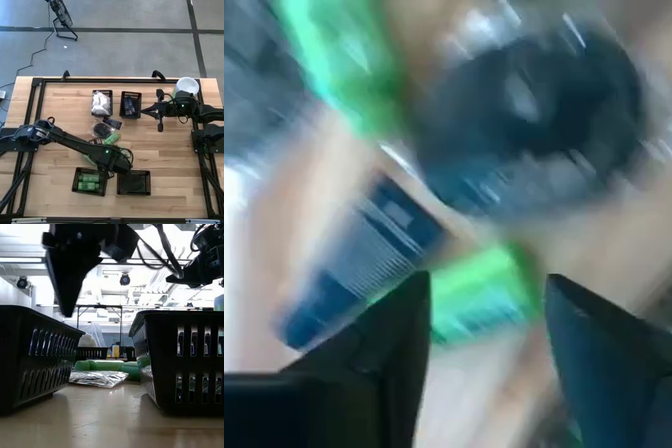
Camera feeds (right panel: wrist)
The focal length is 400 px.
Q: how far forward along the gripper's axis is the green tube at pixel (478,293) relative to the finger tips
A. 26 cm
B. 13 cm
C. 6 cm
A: C
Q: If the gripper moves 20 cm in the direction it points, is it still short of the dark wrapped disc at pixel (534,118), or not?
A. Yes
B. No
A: B
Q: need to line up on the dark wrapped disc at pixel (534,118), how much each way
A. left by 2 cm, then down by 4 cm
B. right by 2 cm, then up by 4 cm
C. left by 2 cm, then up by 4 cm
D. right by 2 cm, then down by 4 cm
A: B
